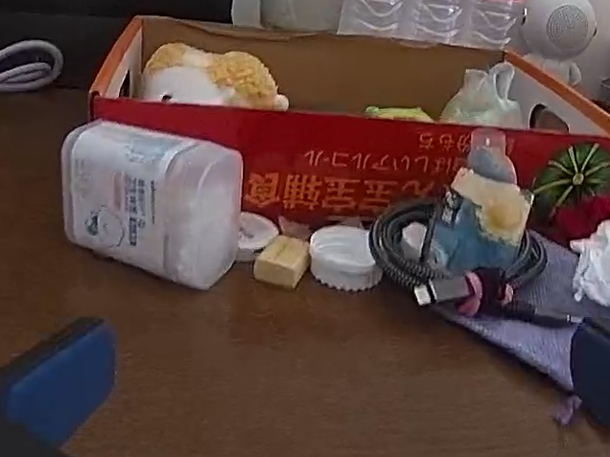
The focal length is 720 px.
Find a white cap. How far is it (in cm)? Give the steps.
Location: (341, 257)
Opposite edges: (310, 258), (373, 258)
Apparent size = 373 - 310 = 63 px
Actual size ≈ 3.2 cm
Distance = focal length * actual size / apparent size = 720 * 3.2 / 63 = 36.6 cm
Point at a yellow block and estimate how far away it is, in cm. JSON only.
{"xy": [280, 261], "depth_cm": 35.1}
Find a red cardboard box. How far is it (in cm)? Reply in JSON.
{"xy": [349, 166], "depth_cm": 40.1}
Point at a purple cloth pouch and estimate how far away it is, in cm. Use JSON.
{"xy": [533, 347], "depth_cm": 31.2}
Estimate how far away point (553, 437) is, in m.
0.26
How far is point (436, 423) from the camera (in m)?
0.27
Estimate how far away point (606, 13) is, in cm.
79.9
